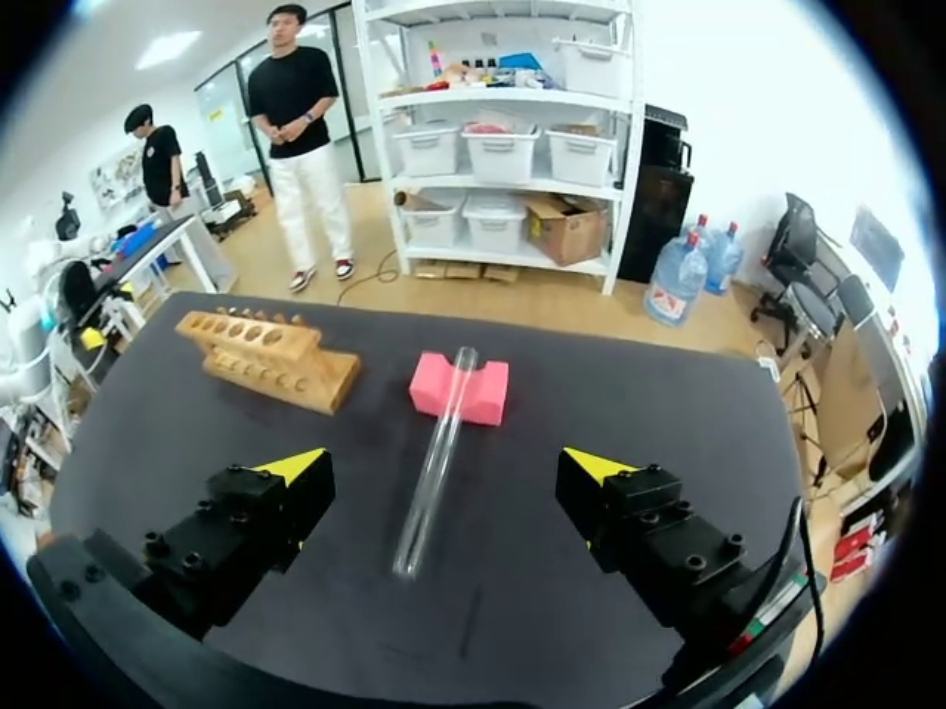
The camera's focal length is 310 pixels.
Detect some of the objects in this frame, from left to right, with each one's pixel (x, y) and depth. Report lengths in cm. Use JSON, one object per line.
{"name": "wooden test tube rack", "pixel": [281, 359], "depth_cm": 23.5}
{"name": "glass test tube", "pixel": [416, 532], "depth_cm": 20.7}
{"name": "white plastic bin", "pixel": [426, 149], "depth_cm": 119.0}
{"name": "white plastic bin", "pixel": [432, 226], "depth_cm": 151.8}
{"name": "white metal shelf", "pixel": [461, 250], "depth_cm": 157.3}
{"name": "white metal shelf", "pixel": [482, 95], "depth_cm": 96.9}
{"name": "pink foam block", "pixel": [484, 402], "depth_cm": 24.9}
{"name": "white plastic bin", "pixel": [495, 220], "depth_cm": 139.5}
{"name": "white plastic bin", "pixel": [497, 158], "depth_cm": 108.3}
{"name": "white metal shelf", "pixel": [541, 180], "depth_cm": 116.1}
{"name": "cardboard box", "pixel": [572, 231], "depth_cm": 130.1}
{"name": "white plastic bin", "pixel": [575, 158], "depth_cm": 105.1}
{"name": "blue water jug", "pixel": [679, 276], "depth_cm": 113.7}

